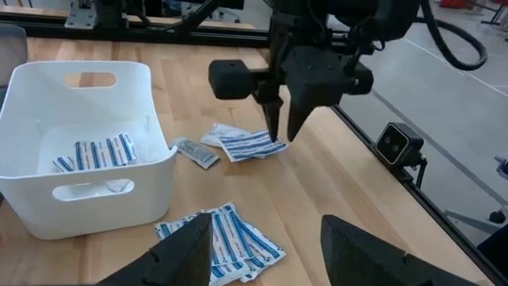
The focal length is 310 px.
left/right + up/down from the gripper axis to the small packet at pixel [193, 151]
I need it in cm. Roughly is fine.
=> Left: 7 cm, down: 5 cm.
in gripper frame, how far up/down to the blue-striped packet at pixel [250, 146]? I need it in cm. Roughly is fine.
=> Down: 5 cm.
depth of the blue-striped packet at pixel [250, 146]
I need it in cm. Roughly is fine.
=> Roughly 41 cm.
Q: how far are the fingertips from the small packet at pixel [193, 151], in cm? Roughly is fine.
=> Roughly 29 cm.
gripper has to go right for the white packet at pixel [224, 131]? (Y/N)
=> N.
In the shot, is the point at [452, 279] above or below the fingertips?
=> Below.
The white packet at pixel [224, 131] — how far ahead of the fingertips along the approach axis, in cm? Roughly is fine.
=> Roughly 33 cm.
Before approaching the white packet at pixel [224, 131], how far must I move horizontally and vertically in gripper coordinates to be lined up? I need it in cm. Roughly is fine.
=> Left: 3 cm, down: 4 cm.
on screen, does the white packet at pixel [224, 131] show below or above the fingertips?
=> Above.
